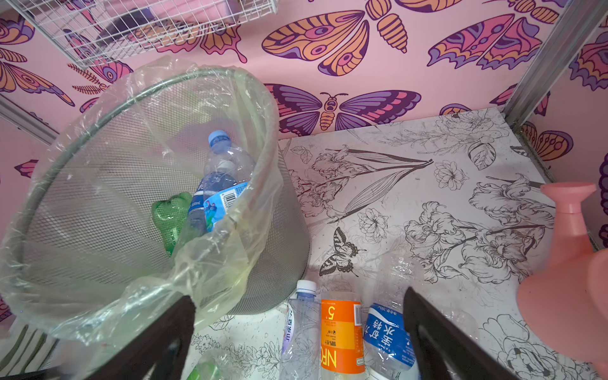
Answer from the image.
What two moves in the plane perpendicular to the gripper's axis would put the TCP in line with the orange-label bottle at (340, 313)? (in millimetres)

right by 56 millimetres, down by 187 millimetres

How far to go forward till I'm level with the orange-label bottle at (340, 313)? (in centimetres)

about 13 centimetres

